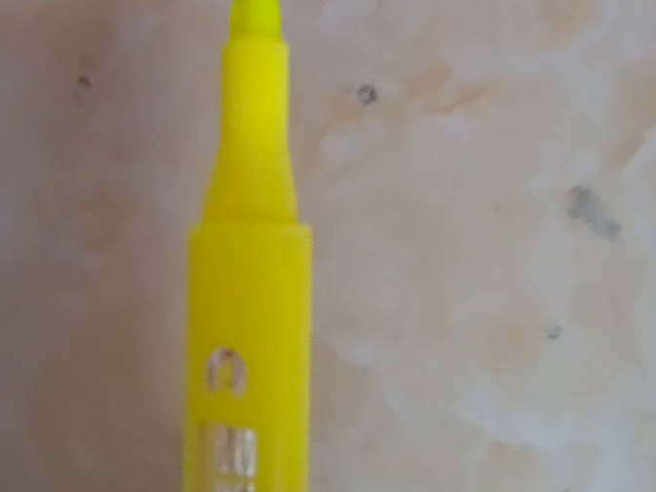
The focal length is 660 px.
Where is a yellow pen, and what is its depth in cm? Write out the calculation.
Position in the image: (256, 344)
Edges: (186, 424), (308, 426)
Size in pixels = √((308 − 186)² + (426 − 424)²) = 122 px
Physical size ≈ 1.3 cm
Depth = focal length × physical size / size in pixels = 660 × 1.3 / 122 = 7.0 cm
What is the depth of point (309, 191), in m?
0.109
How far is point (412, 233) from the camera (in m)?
0.112
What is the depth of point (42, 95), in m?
0.103
